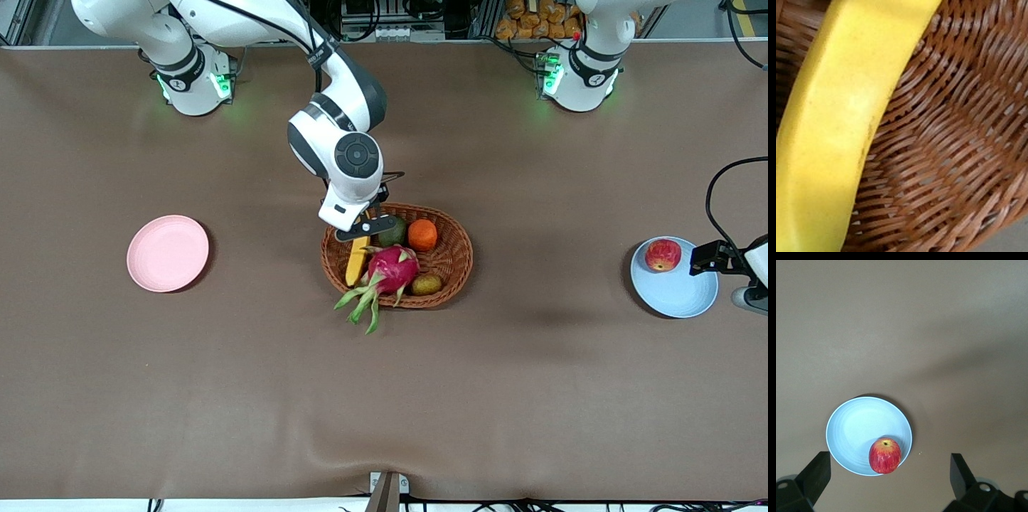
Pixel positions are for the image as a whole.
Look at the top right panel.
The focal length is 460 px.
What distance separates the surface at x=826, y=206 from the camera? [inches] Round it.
Roughly 6 in.

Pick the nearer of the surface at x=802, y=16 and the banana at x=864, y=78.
The banana at x=864, y=78 is closest.

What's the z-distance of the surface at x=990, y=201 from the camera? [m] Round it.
0.18 m from the camera.

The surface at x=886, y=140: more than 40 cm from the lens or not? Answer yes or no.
No.

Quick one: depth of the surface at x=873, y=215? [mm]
Somewhere near 191 mm.

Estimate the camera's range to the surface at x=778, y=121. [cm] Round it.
The surface at x=778, y=121 sits about 21 cm away.

